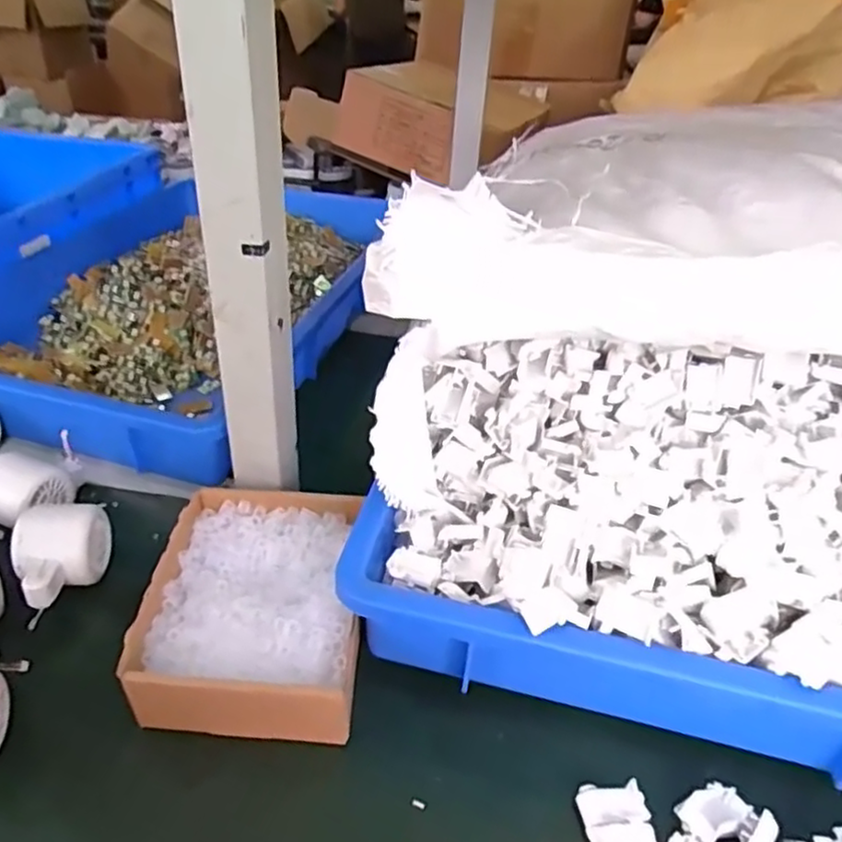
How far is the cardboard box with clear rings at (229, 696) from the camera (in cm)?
45.8
